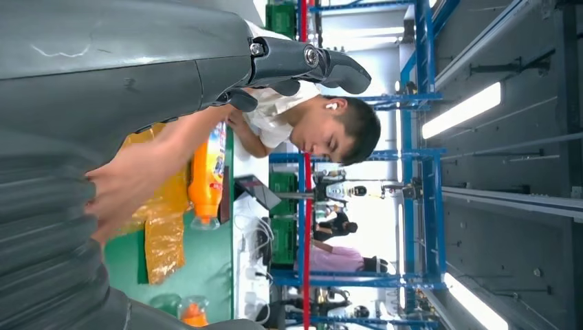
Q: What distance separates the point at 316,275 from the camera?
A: 7.9 ft
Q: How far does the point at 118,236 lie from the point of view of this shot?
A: 1.5 ft
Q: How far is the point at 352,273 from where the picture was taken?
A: 7.8 ft
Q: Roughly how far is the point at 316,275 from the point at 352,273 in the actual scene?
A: 0.9 ft
